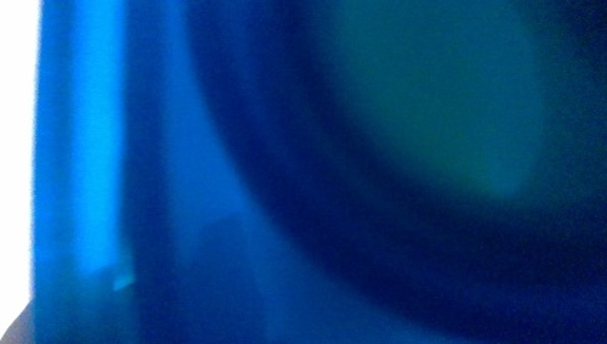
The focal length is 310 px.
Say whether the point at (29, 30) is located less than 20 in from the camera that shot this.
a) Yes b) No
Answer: a
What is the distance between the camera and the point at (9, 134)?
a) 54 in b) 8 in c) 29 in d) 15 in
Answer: b
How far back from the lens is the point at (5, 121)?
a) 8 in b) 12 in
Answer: a
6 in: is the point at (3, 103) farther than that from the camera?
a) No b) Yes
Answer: b
